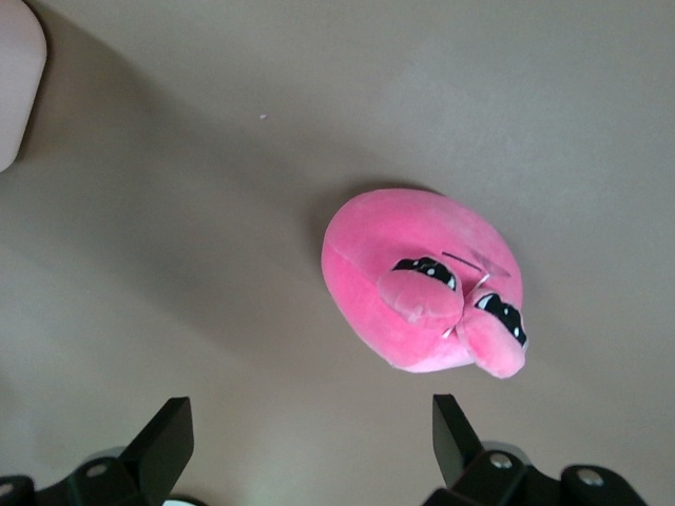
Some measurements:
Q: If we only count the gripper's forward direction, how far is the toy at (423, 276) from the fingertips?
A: 99 millimetres
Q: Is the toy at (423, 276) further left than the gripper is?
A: nope
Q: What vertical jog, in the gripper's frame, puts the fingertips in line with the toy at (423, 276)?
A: up by 35 millimetres
